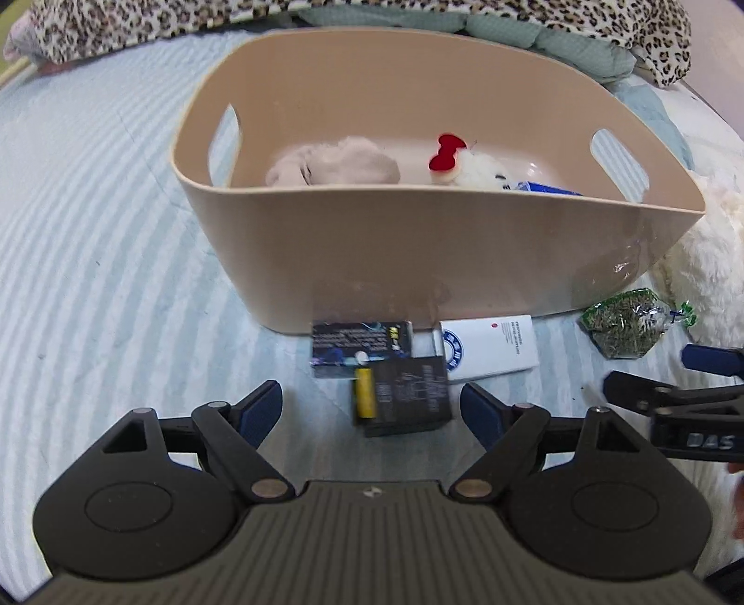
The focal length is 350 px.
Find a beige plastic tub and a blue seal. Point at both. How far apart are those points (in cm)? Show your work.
Beige plastic tub: pixel (422, 252), depth ≈ 12.5 cm
Blue seal: pixel (450, 339), depth ≈ 17.6 cm
Difference in the image plane ≈ 4.3 cm
Depth difference = 17.6 - 12.5 = 5.1 cm
Straight-line distance = √(difference in the image plane² + depth difference²) = √(4.3² + 5.1²) = 6.7 cm
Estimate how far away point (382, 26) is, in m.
0.461
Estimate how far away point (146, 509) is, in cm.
4.5
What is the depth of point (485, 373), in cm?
17.6
